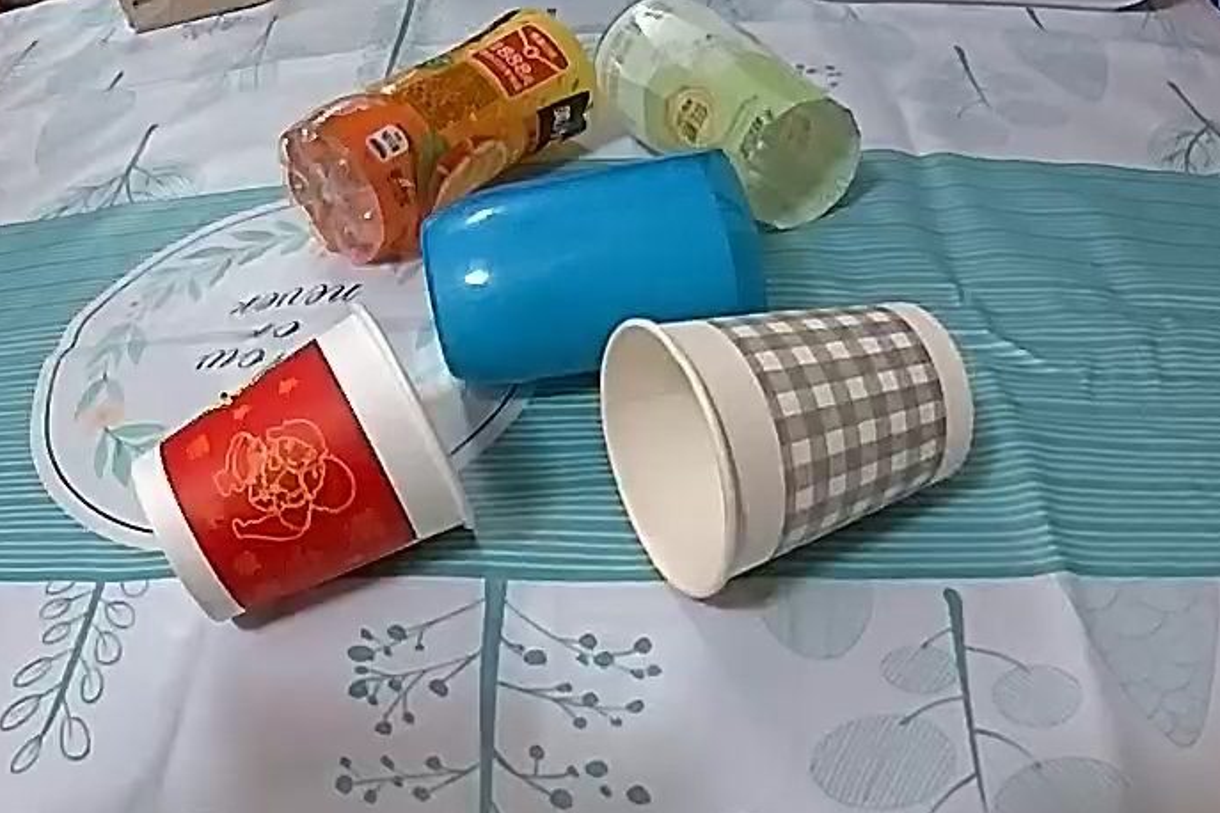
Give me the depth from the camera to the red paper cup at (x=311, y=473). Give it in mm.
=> 272
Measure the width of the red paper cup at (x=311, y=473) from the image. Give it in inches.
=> 3.0
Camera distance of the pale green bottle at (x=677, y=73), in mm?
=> 378
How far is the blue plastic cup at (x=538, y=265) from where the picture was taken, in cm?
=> 31.6
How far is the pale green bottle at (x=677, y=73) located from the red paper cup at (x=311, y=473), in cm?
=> 22.8
